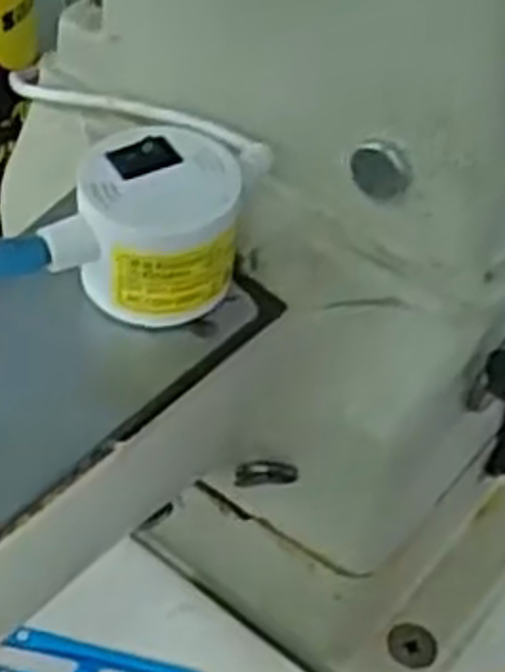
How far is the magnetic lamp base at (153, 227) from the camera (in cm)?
27.6
